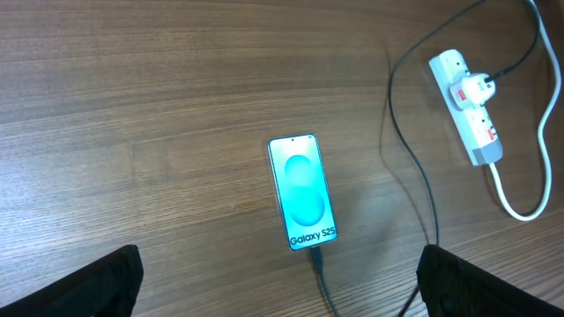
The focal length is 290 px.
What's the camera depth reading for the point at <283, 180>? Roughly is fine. Roughly 15 in
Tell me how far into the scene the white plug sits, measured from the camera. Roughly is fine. Roughly 18 in
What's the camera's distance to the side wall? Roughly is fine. This image doesn't seem to have a side wall in it.
